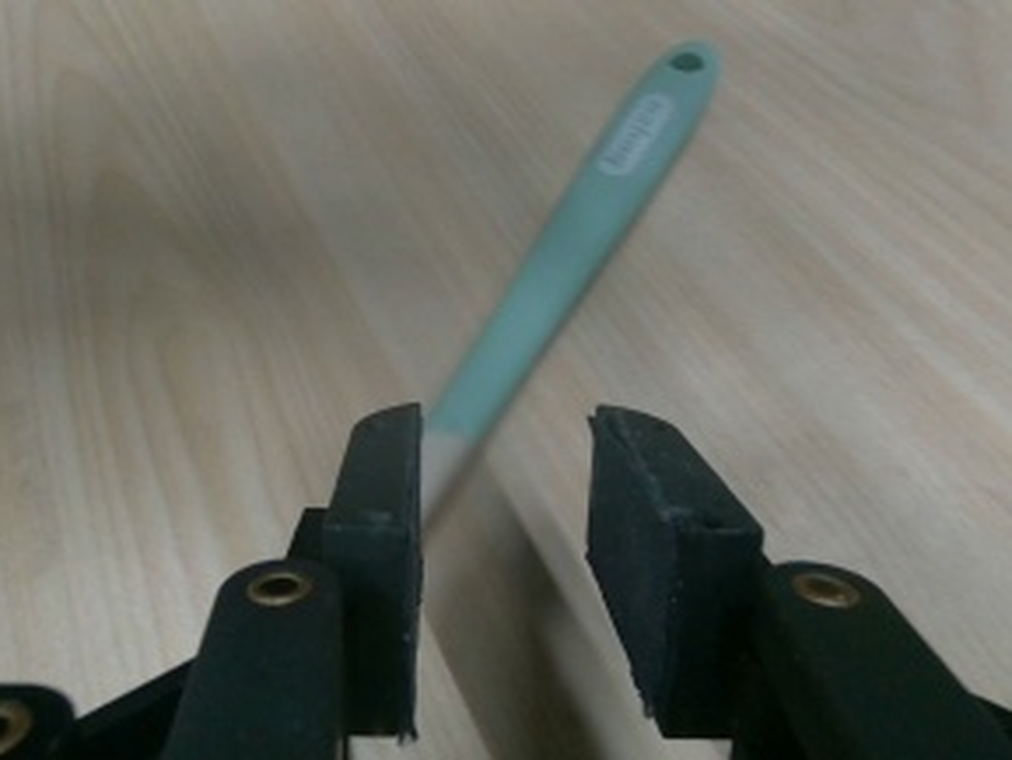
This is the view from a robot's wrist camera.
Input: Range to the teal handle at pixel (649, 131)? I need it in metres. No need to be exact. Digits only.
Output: 0.15
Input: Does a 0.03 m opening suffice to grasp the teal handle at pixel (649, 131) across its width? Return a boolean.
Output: True
